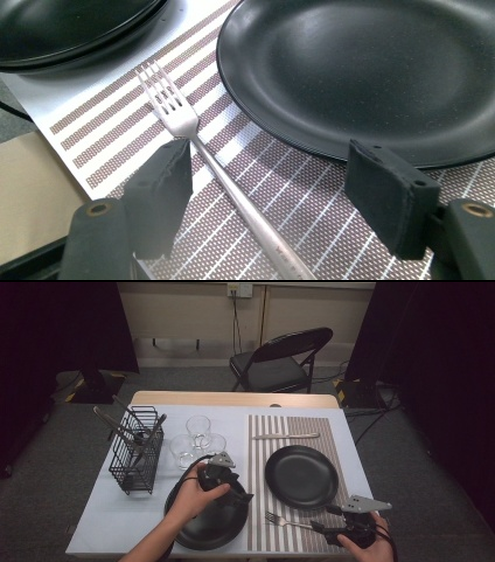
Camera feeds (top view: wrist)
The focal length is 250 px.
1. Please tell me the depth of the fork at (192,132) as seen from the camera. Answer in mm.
About 178 millimetres
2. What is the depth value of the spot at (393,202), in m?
About 0.070 metres
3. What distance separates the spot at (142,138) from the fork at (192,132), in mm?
About 39 millimetres
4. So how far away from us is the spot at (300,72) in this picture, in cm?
About 18.6 centimetres
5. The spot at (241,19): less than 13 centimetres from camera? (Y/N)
N
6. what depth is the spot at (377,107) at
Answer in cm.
About 16.1 centimetres
